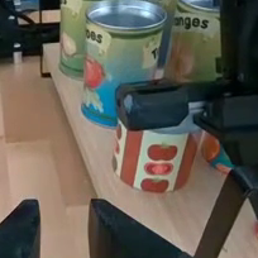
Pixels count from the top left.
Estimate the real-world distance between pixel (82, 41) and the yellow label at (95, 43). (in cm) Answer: 8.1
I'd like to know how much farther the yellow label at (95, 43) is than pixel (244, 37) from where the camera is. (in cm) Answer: 10.7
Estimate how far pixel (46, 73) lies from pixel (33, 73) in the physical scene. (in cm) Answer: 1.8
